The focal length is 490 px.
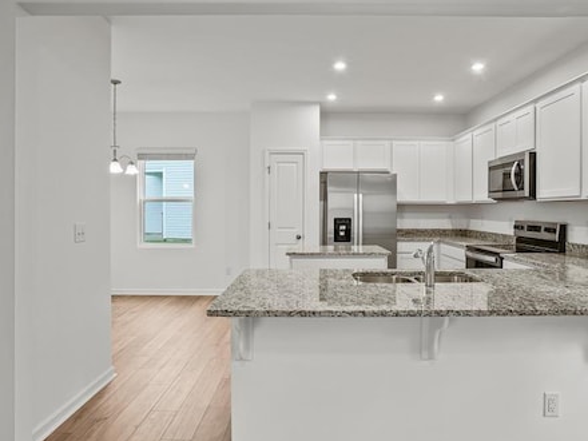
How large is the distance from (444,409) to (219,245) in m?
5.30

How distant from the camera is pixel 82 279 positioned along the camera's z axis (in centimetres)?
325

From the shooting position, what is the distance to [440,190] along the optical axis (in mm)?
6371

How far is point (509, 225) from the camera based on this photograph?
541 cm

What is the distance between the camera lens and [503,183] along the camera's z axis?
4691 mm

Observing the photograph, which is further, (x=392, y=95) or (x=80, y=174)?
(x=392, y=95)

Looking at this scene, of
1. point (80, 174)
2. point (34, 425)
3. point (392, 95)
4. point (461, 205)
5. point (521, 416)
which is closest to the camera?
point (521, 416)

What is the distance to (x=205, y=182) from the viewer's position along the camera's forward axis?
23.5 feet

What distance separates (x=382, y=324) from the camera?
2198 millimetres

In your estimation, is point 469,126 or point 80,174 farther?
point 469,126

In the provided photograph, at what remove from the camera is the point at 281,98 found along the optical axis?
5.99 meters

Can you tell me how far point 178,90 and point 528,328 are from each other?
4715 millimetres

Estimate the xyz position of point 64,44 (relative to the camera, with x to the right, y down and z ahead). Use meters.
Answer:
(-1.36, -1.05, 2.98)

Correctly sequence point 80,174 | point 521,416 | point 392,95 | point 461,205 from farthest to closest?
point 461,205, point 392,95, point 80,174, point 521,416

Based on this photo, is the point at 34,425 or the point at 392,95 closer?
the point at 34,425

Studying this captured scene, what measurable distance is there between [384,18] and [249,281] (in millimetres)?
2158

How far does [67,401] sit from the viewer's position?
3.05m

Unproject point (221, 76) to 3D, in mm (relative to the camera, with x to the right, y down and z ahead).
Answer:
(-749, -1486, 5104)

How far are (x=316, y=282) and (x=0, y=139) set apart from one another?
5.31ft

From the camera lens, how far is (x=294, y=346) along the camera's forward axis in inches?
87.2

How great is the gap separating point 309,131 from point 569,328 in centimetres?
445

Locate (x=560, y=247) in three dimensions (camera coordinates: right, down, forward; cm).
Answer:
(235, 24, 427)

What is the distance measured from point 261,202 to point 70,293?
3.36m
